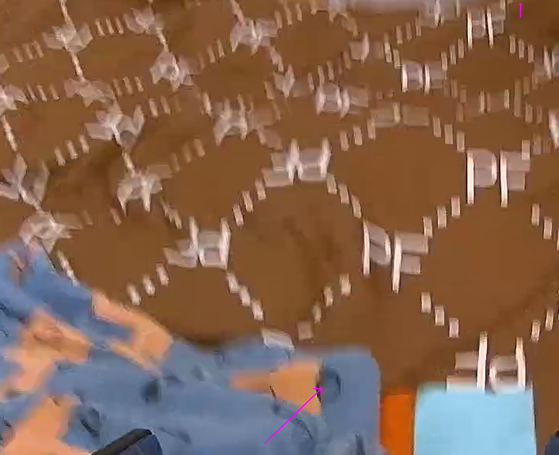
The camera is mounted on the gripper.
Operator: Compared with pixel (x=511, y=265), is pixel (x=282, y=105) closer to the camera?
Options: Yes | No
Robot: No
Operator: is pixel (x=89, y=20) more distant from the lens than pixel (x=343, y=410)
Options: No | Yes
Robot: Yes
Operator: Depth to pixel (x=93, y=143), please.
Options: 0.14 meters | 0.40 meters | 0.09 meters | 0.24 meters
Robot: 0.40 meters
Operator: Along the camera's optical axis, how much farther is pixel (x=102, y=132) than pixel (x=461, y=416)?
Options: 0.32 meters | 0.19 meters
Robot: 0.19 meters
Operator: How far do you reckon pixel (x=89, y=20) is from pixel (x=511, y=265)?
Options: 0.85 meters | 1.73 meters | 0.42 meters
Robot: 0.42 meters
